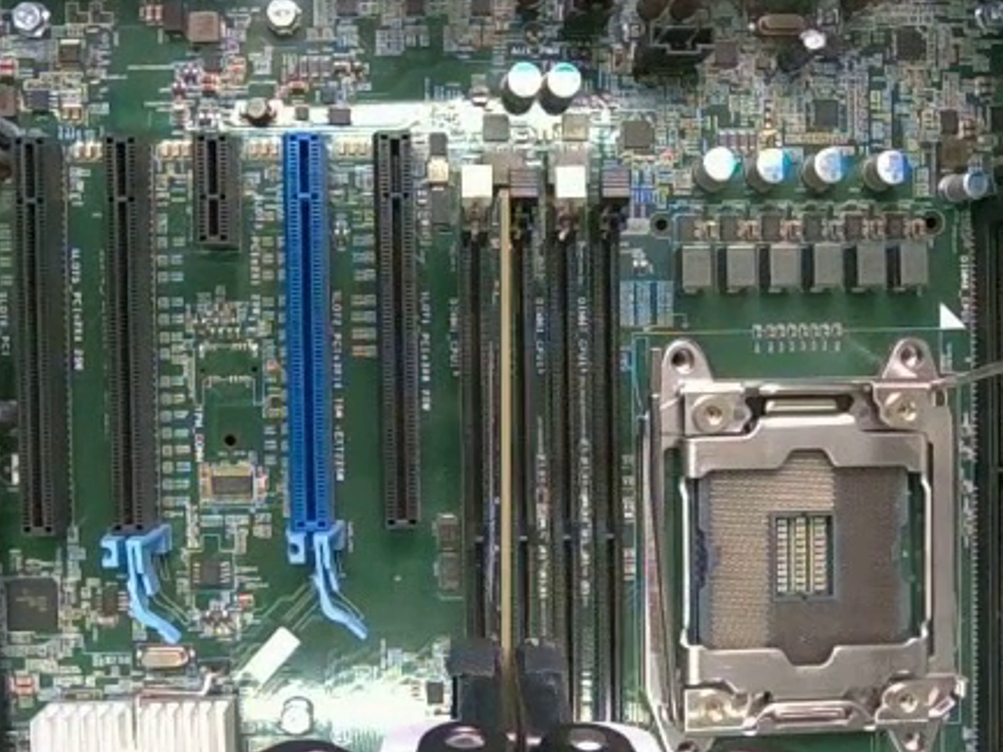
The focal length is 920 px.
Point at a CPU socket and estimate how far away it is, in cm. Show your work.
Position in the image: (799, 525)
Edges: (800, 382), (804, 733)
Apparent size = sqrt((804 - 800)^2 + (733 - 382)^2) = 351 px
Real size: about 8.3 cm
Distance = focal length * real size / apparent size = 920 * 8.3 / 351 = 21.8 cm
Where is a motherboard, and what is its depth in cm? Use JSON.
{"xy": [433, 305], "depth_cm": 21.5}
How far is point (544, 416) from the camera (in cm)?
21.5
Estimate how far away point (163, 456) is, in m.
0.214
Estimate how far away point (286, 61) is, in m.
0.214
